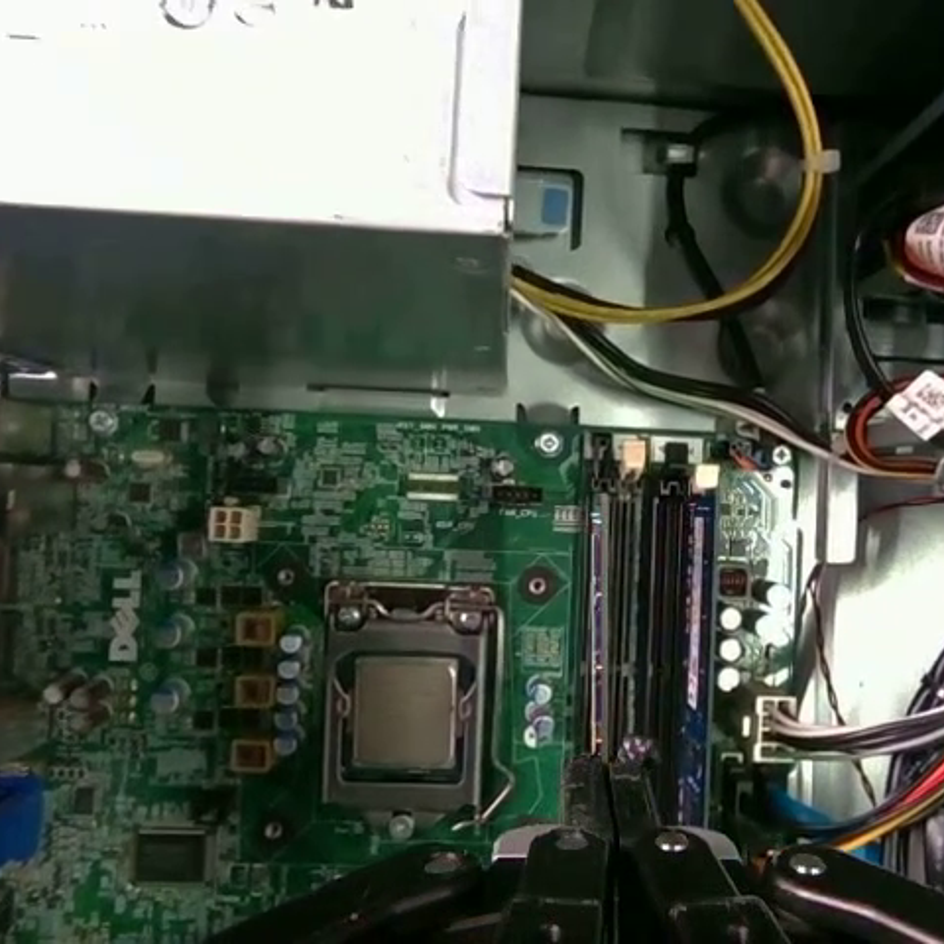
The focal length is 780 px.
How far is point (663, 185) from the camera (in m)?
0.255
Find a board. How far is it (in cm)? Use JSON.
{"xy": [170, 844], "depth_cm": 22.5}
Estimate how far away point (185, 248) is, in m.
0.108
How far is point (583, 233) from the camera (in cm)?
25.3
